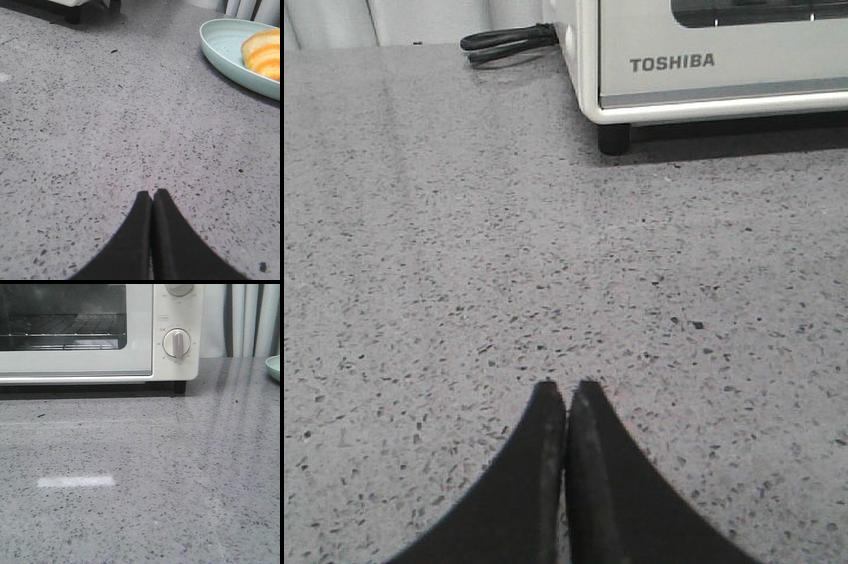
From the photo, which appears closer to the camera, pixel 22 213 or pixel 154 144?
pixel 22 213

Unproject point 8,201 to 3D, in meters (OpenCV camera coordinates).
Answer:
(-0.068, 0.032, 0.156)

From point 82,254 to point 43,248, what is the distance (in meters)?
0.018

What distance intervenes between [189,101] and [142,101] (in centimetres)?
4.7

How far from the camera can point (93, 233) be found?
0.489 ft

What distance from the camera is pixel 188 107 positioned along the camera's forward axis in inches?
10.18

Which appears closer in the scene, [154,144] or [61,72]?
[154,144]

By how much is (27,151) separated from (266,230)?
15.4 centimetres

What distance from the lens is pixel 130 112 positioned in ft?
0.773

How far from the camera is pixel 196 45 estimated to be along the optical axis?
0.383 metres

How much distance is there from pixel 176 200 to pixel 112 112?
0.094 meters

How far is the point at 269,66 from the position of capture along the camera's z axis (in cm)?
29.1

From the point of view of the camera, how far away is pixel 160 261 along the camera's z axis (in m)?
0.076

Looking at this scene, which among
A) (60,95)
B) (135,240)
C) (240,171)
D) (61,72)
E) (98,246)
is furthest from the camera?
(61,72)

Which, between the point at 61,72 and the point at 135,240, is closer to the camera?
the point at 135,240

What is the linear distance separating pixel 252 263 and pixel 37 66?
0.233m

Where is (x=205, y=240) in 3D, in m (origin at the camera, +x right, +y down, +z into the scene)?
(0.036, 0.055, 0.156)

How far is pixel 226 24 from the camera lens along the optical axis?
1.332 feet

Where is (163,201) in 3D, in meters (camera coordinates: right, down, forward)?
(0.008, 0.022, 0.100)

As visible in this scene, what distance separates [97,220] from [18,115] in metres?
0.103

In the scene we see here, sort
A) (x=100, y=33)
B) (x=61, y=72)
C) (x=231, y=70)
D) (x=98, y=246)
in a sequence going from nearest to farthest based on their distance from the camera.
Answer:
(x=98, y=246)
(x=61, y=72)
(x=231, y=70)
(x=100, y=33)

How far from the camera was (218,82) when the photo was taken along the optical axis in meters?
0.307

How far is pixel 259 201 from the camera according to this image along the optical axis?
0.184 meters
